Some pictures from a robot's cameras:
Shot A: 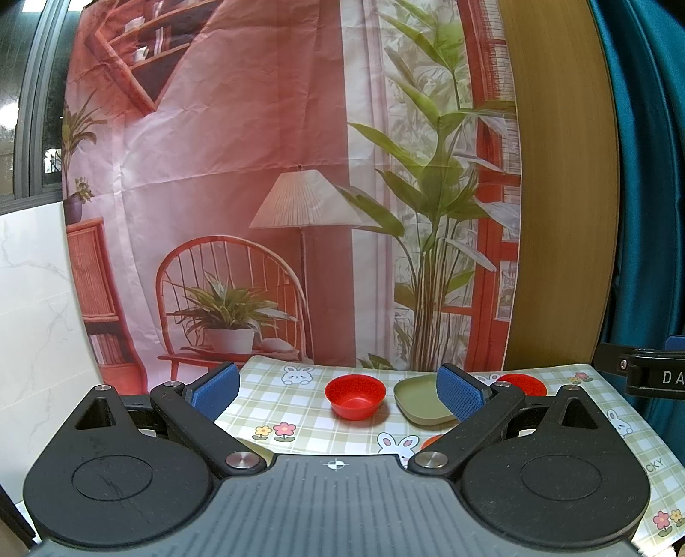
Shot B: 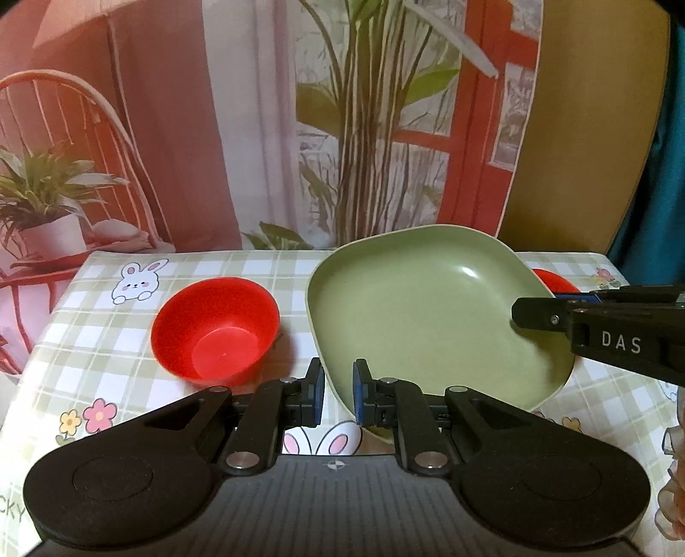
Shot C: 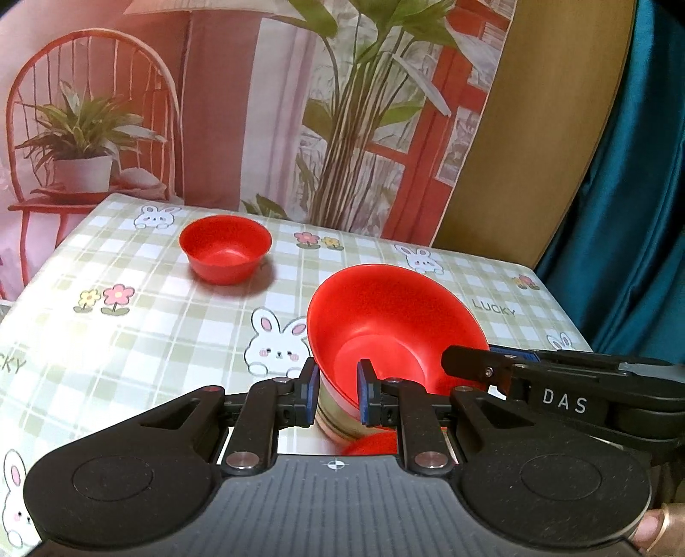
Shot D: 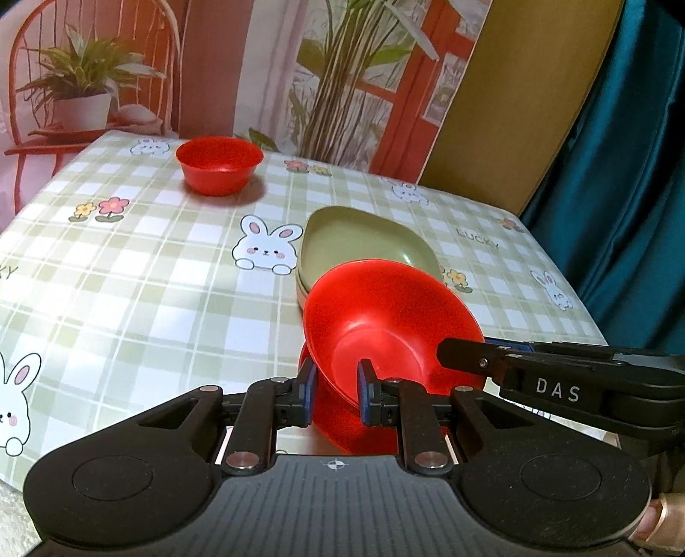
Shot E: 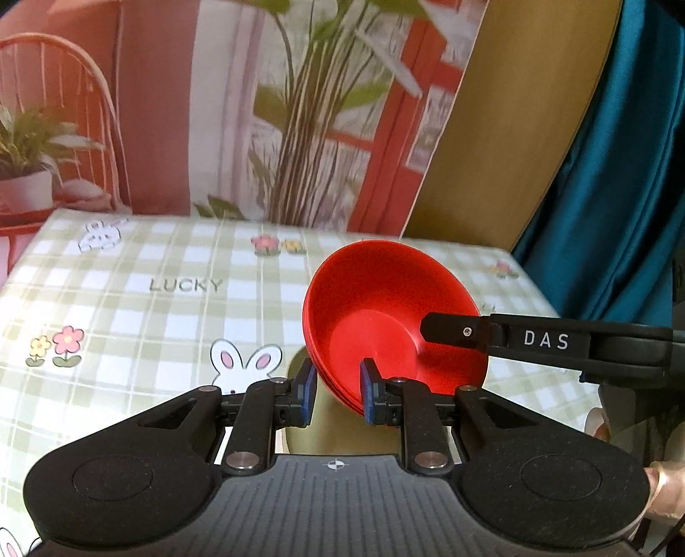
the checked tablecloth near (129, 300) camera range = 29.8 centimetres.
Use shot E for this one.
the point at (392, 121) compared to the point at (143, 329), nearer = The point at (143, 329).
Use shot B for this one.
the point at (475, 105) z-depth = 30.3 centimetres.
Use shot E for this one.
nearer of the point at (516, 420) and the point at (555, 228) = The point at (516, 420).
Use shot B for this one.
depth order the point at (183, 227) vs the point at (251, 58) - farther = The point at (183, 227).
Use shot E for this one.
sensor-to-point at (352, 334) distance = 19.6 centimetres.
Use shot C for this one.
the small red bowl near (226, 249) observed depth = 40.1 centimetres.
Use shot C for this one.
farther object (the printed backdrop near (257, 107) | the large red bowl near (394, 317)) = The printed backdrop.
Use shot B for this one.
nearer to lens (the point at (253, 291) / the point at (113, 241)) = The point at (253, 291).
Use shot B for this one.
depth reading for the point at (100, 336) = 27.7 centimetres.
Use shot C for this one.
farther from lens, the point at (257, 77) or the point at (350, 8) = The point at (257, 77).
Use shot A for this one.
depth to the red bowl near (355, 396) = 59.9 centimetres.
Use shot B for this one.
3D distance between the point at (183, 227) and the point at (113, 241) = 12.9 centimetres.
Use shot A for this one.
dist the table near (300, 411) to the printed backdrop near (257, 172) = 47.8 centimetres.
